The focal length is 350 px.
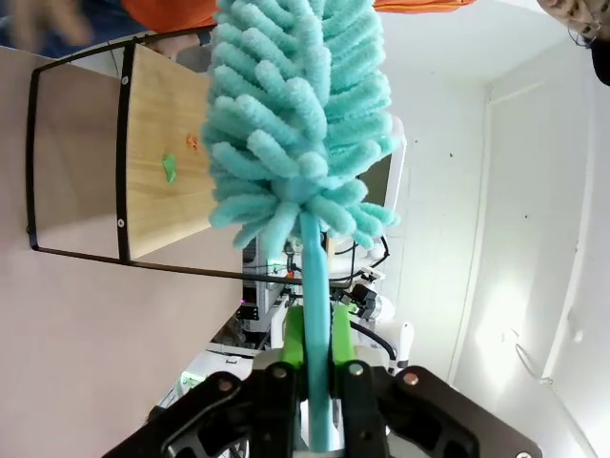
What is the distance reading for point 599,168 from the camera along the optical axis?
1.454 metres

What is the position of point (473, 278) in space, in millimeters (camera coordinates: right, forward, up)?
(1855, 3511, -487)

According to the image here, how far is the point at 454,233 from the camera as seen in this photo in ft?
11.484

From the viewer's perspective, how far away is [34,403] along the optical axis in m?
0.293

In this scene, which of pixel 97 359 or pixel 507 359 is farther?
pixel 507 359

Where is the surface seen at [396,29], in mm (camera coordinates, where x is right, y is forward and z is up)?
(700, 2274, 1574)

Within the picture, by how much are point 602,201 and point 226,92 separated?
7.154 feet

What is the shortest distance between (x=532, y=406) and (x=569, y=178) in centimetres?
164.4

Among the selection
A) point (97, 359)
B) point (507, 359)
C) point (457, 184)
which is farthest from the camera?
point (457, 184)

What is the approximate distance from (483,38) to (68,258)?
2762 mm

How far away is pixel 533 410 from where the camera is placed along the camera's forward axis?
1900mm

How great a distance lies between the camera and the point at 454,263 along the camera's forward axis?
3561 millimetres

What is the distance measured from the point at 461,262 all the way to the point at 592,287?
6.668 ft

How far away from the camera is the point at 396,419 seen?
0.302ft

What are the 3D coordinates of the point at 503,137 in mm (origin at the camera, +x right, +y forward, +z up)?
(1858, 2797, 903)

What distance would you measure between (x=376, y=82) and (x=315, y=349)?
0.315 feet

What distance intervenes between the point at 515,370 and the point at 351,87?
3.011m

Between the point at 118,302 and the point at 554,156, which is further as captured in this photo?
the point at 554,156

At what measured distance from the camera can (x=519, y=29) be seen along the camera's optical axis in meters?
1.696

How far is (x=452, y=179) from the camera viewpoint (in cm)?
339.6

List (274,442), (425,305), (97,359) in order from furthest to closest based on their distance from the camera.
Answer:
(425,305) → (97,359) → (274,442)

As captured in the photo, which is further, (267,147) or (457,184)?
(457,184)

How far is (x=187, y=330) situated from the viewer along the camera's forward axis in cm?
74.5
